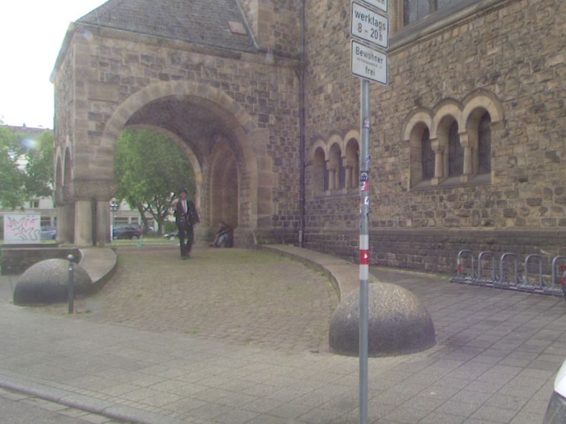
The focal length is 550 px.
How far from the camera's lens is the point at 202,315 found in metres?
8.97

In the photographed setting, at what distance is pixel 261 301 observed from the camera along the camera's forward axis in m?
9.81

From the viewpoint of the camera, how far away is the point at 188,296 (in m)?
10.6

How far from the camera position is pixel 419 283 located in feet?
38.4

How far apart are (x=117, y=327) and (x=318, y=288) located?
3.94 metres

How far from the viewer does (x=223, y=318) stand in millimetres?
8657

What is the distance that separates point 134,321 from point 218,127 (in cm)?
1295

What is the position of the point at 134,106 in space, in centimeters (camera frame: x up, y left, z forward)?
(299, 432, 1729)

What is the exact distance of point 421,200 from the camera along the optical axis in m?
13.7

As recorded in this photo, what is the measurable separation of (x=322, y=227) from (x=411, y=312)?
483 inches

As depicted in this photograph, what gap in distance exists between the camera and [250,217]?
19462 millimetres

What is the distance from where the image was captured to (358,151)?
53.5ft

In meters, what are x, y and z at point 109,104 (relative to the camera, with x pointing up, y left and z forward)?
(2.97, 4.92, 17.02)

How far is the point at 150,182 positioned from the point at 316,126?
57038 mm

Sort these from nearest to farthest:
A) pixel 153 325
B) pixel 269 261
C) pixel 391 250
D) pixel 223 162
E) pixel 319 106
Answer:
pixel 153 325 < pixel 391 250 < pixel 269 261 < pixel 319 106 < pixel 223 162

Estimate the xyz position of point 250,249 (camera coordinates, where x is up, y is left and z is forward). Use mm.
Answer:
(-1212, 1058, 19123)

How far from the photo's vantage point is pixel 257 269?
46.3 ft

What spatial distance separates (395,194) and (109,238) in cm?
839

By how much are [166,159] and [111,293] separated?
58.8m

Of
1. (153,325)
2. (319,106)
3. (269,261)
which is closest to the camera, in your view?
(153,325)

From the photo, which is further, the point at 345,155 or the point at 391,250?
the point at 345,155

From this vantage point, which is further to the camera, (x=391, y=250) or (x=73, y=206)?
(x=73, y=206)
